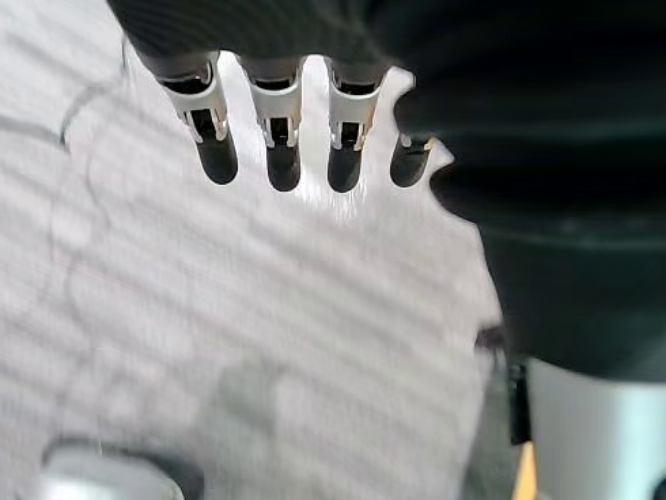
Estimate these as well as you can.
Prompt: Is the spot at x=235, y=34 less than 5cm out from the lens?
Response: no

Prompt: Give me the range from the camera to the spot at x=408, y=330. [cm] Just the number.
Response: 68.9

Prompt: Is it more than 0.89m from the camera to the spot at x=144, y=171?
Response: no

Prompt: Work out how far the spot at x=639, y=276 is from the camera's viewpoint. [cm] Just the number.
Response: 4.7

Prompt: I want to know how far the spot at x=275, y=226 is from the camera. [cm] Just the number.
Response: 68.3

